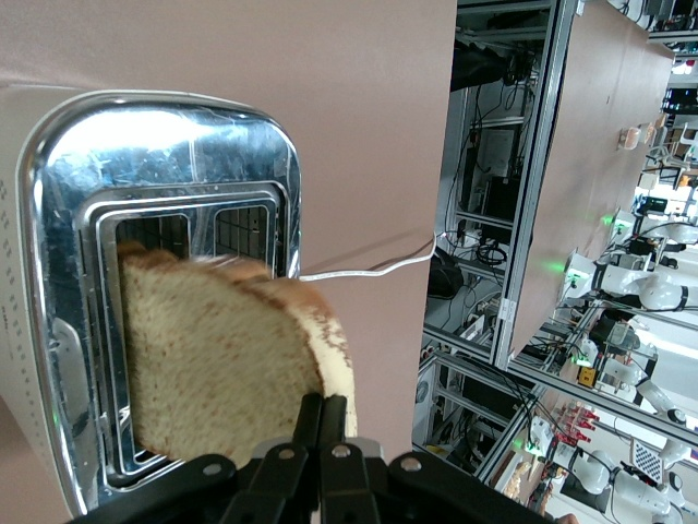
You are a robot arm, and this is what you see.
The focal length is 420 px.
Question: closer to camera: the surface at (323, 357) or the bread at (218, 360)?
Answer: surface at (323, 357)

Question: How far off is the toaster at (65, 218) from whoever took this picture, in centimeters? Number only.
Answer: 17.1

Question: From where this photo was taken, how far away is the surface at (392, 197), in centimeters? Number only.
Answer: 66.3

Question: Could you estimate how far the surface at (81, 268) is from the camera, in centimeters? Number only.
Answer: 18.2

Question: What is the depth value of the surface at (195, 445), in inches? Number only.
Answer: 7.9

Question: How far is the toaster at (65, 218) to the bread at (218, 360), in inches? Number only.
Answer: 3.4

